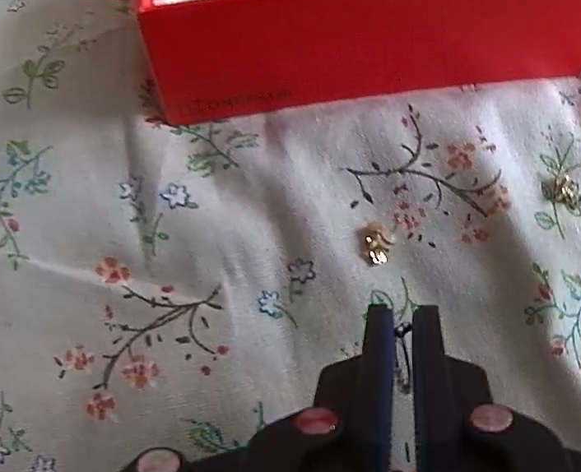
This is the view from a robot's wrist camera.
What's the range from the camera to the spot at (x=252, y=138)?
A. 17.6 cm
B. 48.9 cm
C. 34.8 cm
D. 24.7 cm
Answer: A.
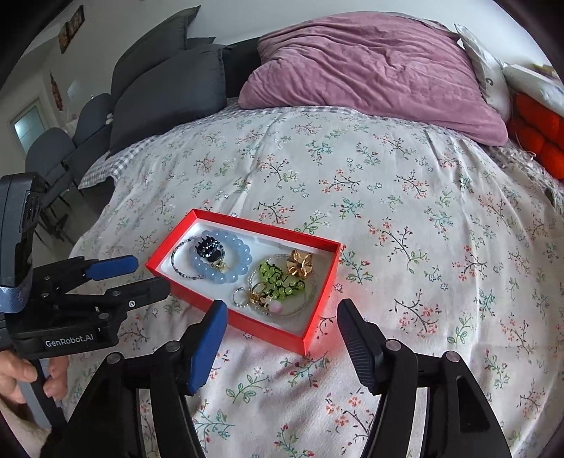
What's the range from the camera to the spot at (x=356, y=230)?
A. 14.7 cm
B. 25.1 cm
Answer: B.
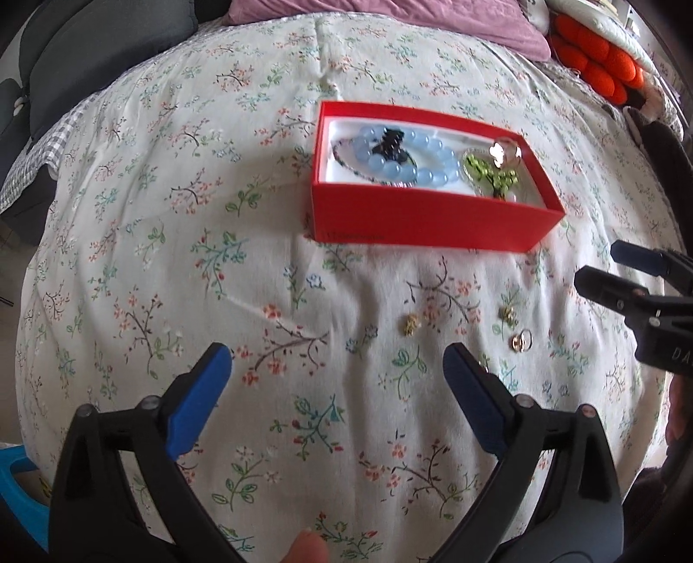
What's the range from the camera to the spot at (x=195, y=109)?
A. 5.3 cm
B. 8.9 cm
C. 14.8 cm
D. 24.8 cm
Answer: D.
